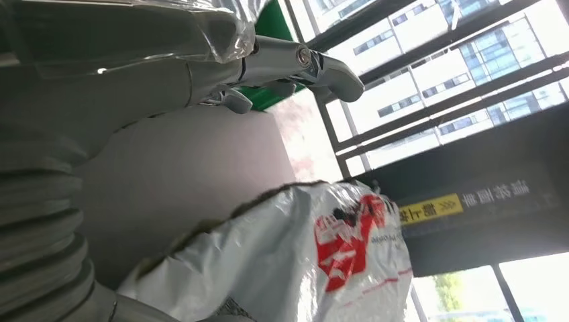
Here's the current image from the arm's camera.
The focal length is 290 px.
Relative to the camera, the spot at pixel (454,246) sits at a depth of 34cm.
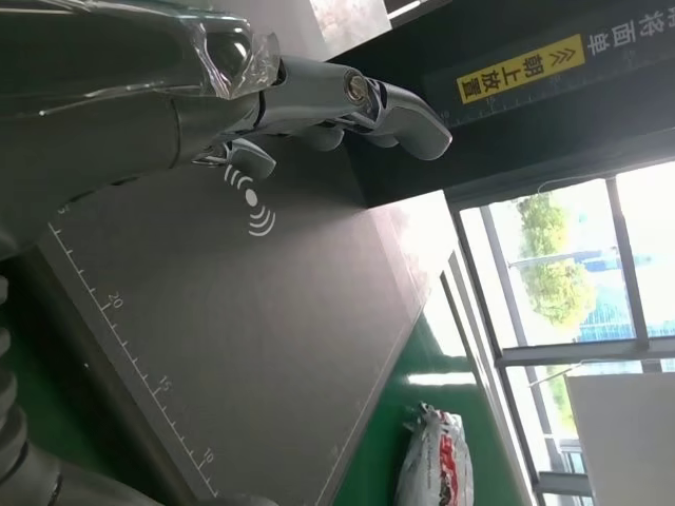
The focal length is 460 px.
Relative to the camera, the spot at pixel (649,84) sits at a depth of 33cm.
